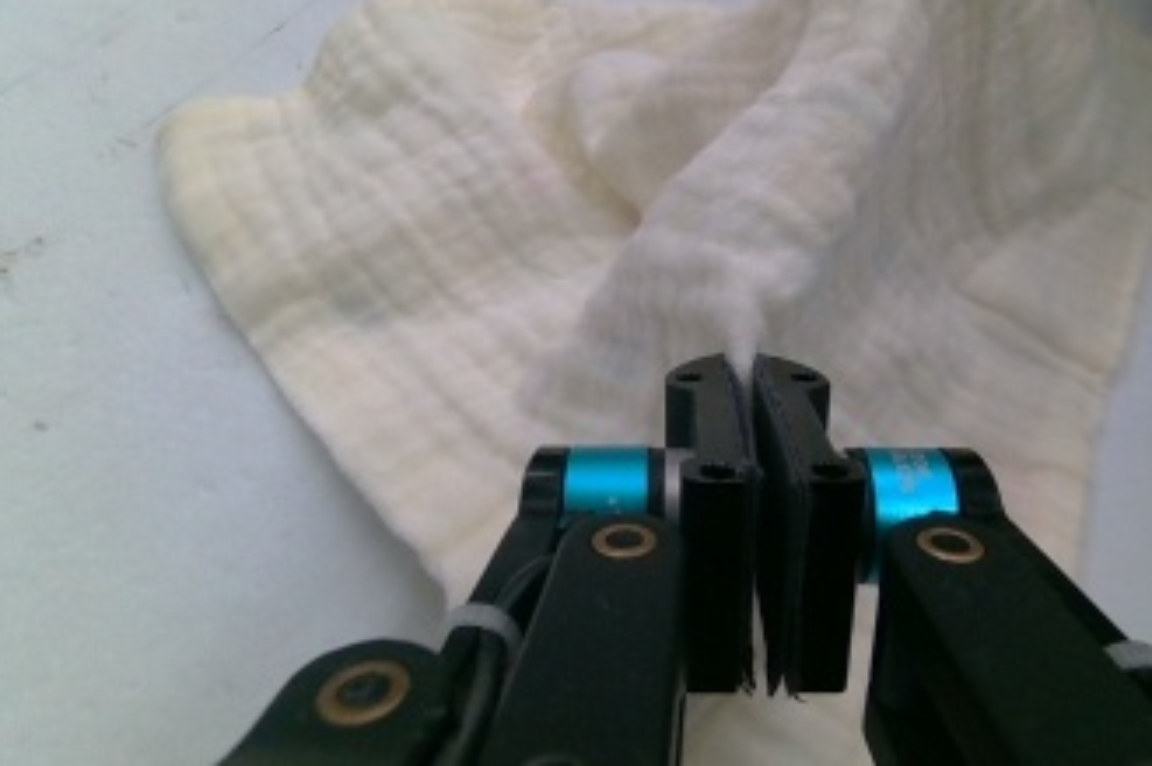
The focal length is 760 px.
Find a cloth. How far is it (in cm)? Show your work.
Position in the image: (565, 194)
Edges: (225, 302), (1142, 255)
Span in pixels = sqrt((1142 - 225)^2 + (302 - 255)^2) = 918 px
Real span: about 23.6 cm
Distance from the camera = focal length * real span / span in pixels = 760 * 23.6 / 918 = 19.5 cm
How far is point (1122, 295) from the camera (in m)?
0.203
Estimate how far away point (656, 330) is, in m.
0.148
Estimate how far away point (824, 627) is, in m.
0.082
